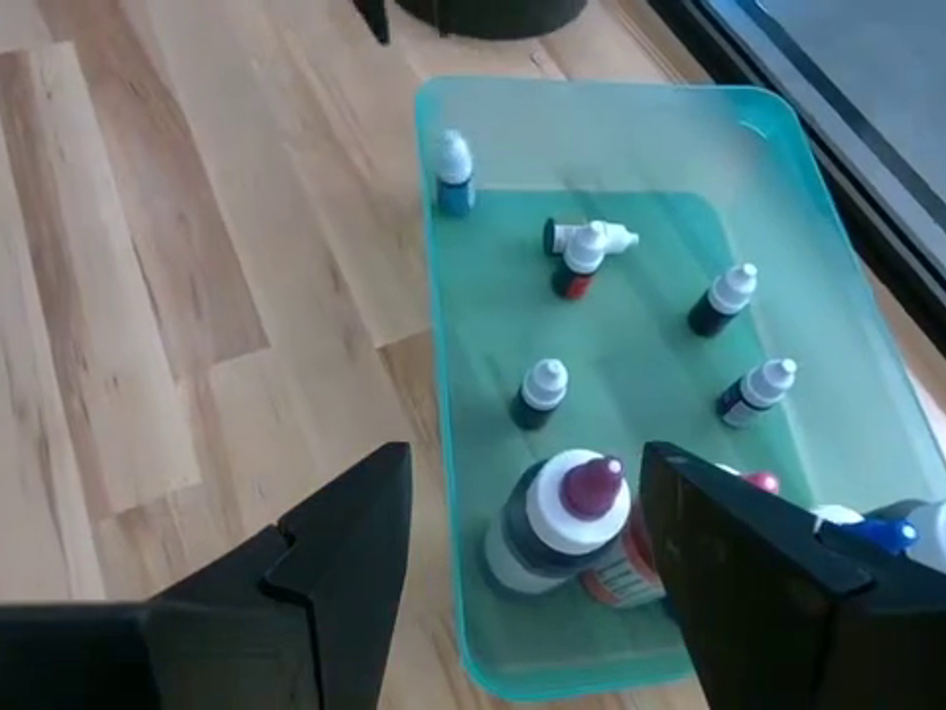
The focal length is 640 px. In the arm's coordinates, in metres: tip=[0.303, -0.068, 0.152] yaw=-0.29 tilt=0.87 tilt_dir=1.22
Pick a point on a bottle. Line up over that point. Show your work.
Bottle: at (728, 296)
Spot straight below the gripper: (470, 609)
Error right in the image ≈ 0.117 m
Error up in the image ≈ 0.133 m
Image right, in the arm's axes = (cos(yaw), sin(yaw)) = (cos(-0.29), sin(-0.29)) = (0.958, -0.286)
Image up, in the arm's axes = (-sin(yaw), cos(yaw)) = (0.286, 0.958)
Move = error right · image right + error up · image up = 0.117 · (0.958, -0.286) + 0.133 · (0.286, 0.958) = (0.150, 0.094) m
Goal = tip + move = (0.303, -0.068) + (0.150, 0.094) = (0.453, 0.026) m
Distance to move = √(0.150² + 0.094²) = 0.177 m
Lined up before the move (within 0.02 m)? 0.177 ≥ 0.02, so no
